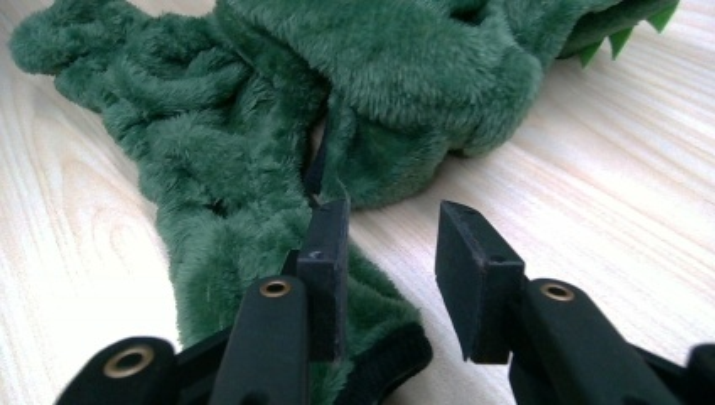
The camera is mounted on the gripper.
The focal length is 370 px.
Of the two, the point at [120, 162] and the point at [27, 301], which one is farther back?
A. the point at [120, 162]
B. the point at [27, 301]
A. the point at [120, 162]
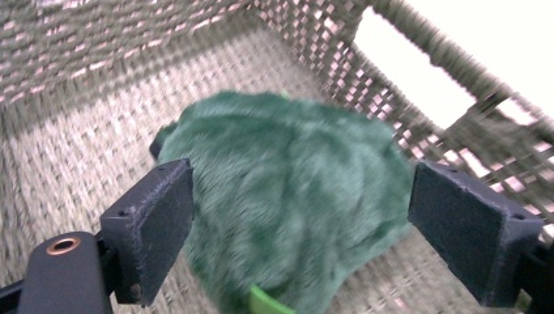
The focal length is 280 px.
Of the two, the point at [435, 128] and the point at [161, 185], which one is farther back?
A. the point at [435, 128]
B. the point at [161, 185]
A. the point at [435, 128]
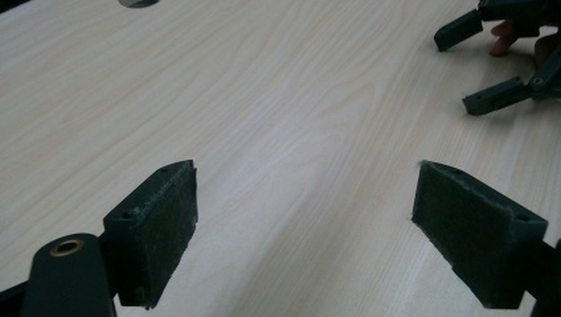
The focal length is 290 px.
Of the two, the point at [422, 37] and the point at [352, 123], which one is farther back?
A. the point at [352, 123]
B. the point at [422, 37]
B. the point at [422, 37]
